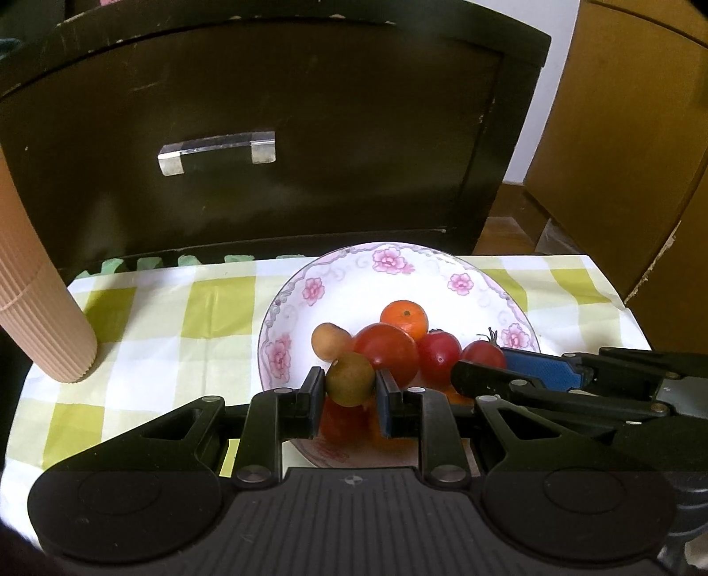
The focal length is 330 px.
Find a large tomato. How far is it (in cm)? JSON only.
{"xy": [385, 350], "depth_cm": 17.9}
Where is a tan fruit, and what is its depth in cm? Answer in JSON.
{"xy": [330, 339], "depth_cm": 20.1}
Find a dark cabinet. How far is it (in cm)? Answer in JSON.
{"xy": [310, 133], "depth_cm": 23.6}
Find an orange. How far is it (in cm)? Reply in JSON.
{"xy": [404, 316], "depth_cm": 21.3}
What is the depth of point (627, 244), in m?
0.505
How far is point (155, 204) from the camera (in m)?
0.243
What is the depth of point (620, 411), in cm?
8.1
